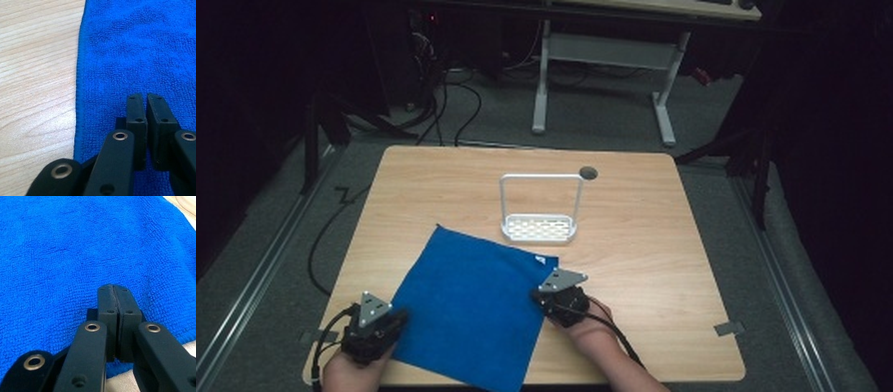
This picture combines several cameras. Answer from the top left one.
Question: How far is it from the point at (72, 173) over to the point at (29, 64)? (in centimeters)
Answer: approx. 11.5 cm

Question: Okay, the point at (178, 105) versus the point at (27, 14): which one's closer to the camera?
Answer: the point at (178, 105)

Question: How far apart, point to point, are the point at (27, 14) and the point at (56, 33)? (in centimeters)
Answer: approx. 4.0 cm

